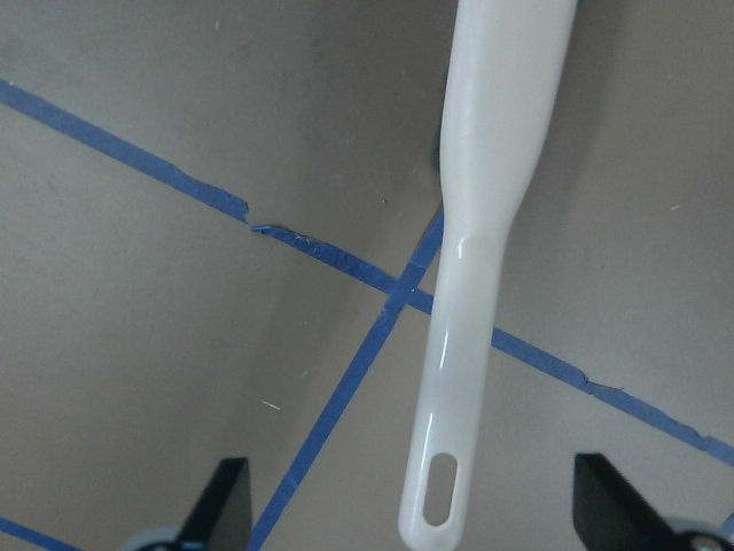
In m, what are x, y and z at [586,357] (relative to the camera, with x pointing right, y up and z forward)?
(0.109, -0.044, 0.272)

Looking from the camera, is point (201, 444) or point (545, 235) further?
point (201, 444)

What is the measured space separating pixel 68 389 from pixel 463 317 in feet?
0.717

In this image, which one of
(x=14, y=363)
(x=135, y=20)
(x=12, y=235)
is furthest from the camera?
(x=14, y=363)

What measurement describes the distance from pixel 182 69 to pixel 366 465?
220mm

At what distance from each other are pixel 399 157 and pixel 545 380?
0.138 metres

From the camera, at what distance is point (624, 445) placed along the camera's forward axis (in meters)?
0.287

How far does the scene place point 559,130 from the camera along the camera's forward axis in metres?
0.237

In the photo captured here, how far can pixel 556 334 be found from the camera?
268 millimetres

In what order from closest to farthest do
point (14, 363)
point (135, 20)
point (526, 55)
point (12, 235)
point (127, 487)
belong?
point (526, 55) < point (135, 20) < point (12, 235) < point (14, 363) < point (127, 487)

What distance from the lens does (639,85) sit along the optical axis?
0.230 m

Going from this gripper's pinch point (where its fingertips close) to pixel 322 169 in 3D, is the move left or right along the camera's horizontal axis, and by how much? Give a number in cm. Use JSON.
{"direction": "left", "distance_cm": 3.4}

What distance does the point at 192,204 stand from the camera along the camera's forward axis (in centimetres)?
25.0

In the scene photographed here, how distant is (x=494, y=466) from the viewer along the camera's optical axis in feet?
0.962

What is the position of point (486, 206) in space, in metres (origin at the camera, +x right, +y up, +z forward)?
(0.041, 0.024, 0.190)

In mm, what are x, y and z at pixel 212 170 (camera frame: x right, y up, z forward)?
(-75, 47, 245)

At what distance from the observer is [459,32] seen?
0.181 metres

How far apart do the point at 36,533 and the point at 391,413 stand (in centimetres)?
22.6

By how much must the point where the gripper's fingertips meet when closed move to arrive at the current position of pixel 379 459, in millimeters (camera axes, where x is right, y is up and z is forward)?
(-8, -44, 133)

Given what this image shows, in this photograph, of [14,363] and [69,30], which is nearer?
[69,30]

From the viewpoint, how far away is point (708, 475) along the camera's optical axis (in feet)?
0.958

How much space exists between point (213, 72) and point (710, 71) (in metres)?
0.216

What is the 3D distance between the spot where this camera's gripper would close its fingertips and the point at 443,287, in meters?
0.070

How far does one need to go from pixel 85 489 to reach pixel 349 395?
16.4 centimetres

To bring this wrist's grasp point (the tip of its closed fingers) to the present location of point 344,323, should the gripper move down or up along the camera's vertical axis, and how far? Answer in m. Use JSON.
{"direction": "up", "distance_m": 0.034}

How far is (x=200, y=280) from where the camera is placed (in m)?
0.262

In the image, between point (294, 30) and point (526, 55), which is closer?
point (526, 55)
